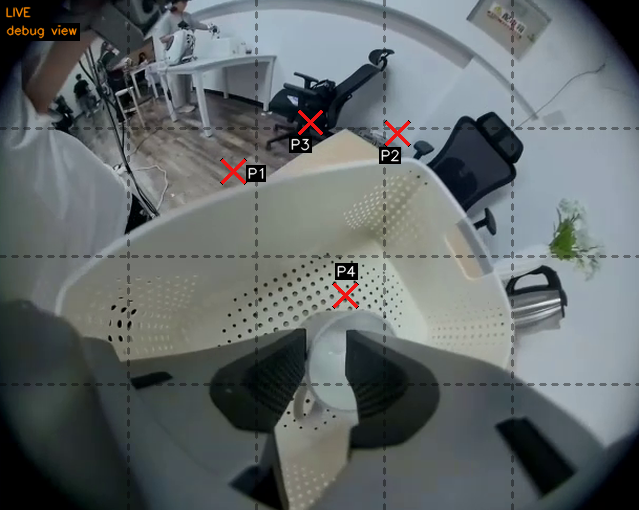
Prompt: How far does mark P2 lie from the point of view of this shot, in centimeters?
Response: approximately 125.6 cm

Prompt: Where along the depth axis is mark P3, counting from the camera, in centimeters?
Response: approximately 111.2 cm

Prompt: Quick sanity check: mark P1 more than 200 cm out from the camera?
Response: no

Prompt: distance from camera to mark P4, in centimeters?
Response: approximately 23.9 cm

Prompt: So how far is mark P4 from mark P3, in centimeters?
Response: approximately 147.8 cm

